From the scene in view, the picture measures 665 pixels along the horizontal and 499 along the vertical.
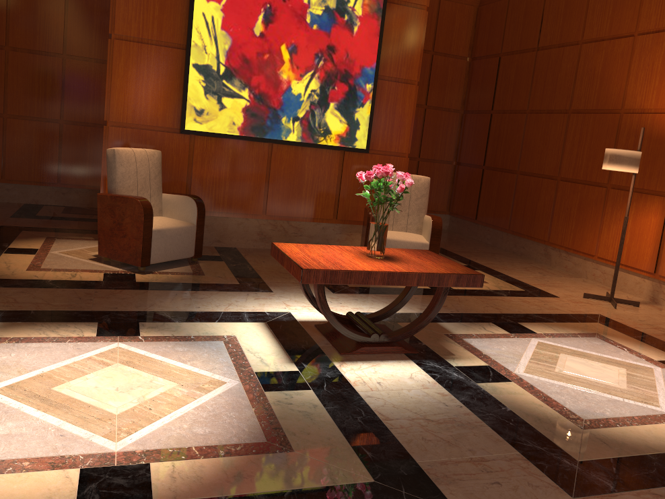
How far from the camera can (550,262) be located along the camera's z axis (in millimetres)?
7332

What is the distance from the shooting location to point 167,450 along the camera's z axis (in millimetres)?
2323

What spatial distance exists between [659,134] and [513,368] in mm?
3579

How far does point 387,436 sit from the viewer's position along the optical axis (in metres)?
2.64

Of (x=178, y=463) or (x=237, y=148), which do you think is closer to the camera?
(x=178, y=463)

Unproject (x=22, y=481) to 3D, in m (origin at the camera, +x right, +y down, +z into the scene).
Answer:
(-1.04, 0.78, 2.04)

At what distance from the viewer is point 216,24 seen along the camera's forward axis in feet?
18.6

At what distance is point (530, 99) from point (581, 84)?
0.95 metres

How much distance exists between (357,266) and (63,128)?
18.2 feet

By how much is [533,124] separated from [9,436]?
6.97 m

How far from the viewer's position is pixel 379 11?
6.15 m

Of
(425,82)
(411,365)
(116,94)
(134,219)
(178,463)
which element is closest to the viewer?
(178,463)

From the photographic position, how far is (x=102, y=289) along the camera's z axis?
428cm

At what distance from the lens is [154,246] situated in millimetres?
4933

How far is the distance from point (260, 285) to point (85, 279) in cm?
133

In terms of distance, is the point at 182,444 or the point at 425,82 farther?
the point at 425,82

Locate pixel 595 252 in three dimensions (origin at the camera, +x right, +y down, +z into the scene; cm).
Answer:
(291, 4, 660)

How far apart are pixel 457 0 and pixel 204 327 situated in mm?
7130

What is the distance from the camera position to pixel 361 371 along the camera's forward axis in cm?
333

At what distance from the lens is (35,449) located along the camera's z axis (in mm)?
2232

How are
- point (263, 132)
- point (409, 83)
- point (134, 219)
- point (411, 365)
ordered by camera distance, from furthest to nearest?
1. point (409, 83)
2. point (263, 132)
3. point (134, 219)
4. point (411, 365)

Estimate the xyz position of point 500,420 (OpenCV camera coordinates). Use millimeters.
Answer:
(811, 825, 2914)

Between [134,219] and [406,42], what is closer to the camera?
[134,219]
